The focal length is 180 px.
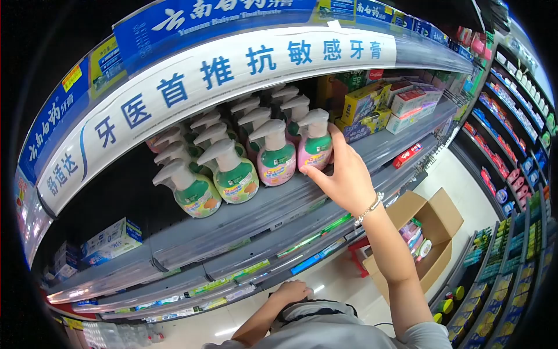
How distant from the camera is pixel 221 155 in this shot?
193 mm

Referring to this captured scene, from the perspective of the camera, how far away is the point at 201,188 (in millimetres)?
218

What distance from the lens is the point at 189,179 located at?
200 mm

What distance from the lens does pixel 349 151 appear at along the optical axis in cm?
26.5

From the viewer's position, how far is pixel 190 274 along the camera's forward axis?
411 mm

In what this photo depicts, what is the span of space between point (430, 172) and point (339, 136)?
2232mm

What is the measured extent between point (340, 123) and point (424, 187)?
1999 mm

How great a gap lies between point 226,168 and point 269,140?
0.065m

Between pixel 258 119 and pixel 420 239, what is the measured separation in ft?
4.005

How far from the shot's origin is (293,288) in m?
0.448

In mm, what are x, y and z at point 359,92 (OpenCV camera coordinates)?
(124, -147, 274)

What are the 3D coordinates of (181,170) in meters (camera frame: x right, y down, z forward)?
(-0.127, -0.007, 0.183)

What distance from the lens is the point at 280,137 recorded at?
224 mm

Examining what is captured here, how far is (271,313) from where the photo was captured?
36.6cm

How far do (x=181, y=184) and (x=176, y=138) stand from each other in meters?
0.077

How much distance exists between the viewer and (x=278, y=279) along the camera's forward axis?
1177 millimetres

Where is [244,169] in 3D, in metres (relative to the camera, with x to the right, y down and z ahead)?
(-0.059, -0.008, 0.231)
